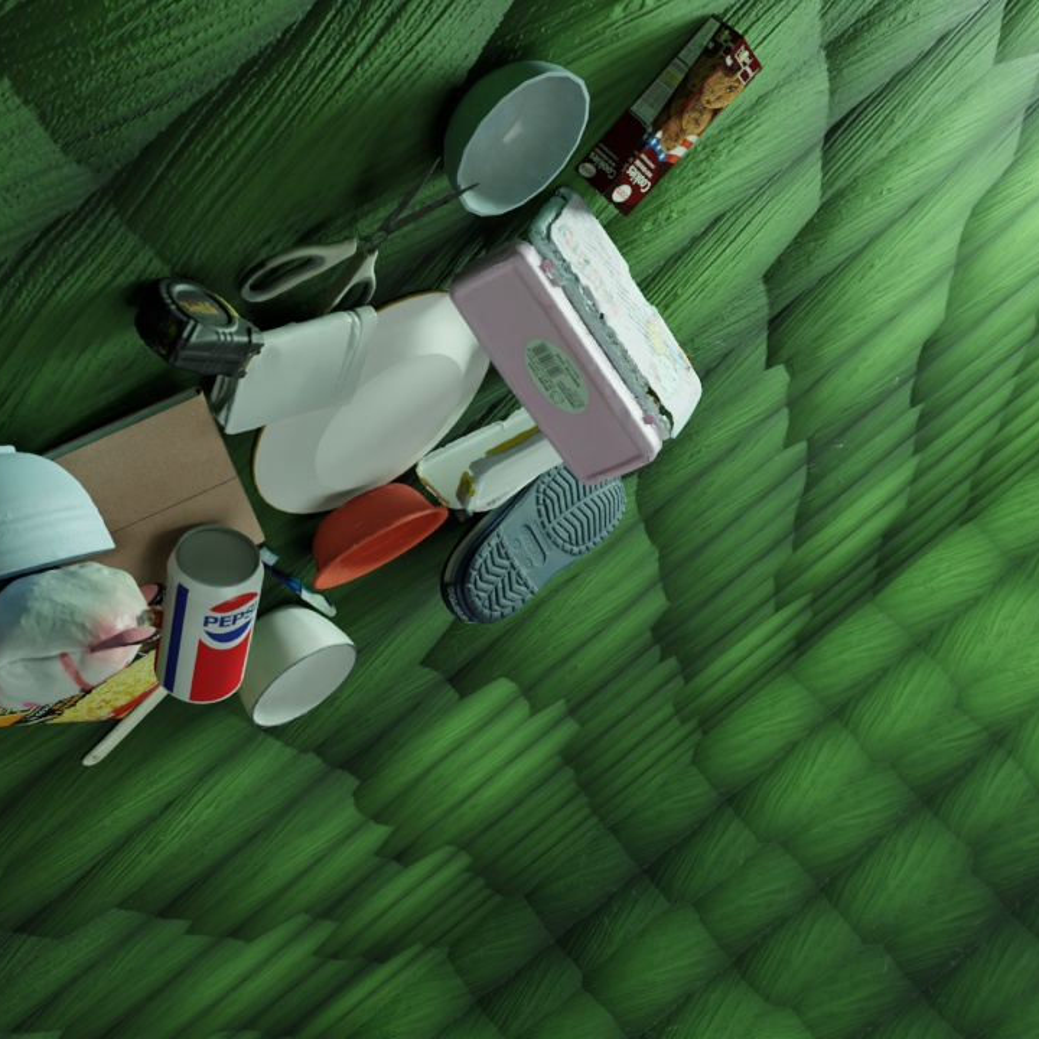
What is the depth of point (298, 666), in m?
1.181
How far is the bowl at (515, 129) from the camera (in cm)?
85.3
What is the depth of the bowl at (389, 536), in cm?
112.3
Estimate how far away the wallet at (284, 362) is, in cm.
89.7
